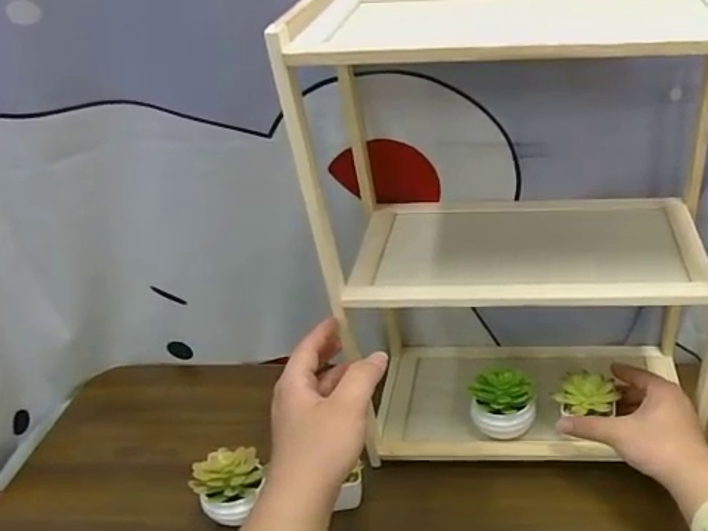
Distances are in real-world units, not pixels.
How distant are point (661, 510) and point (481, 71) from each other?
44.7cm

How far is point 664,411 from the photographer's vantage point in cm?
53.9

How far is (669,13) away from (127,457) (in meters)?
0.64

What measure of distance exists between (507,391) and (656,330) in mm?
218

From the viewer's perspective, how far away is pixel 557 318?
76.8 cm

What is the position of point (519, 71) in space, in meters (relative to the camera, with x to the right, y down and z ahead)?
(0.139, -0.180, 0.623)

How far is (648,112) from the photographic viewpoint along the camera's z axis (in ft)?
2.06

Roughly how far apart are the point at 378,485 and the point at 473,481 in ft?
0.29

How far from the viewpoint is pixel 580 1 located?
1.758 feet

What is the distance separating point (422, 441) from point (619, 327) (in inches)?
10.44

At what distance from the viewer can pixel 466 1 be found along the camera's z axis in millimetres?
563

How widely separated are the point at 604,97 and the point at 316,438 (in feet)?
1.32

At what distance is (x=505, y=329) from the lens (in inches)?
30.85

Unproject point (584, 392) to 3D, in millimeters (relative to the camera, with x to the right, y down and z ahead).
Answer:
(206, 125, 622)

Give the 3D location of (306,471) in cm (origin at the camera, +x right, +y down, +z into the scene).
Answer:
(-3.2, 14.6, 45.9)

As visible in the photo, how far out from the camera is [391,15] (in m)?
0.54

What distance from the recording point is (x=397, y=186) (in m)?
0.70

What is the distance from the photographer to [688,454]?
505mm
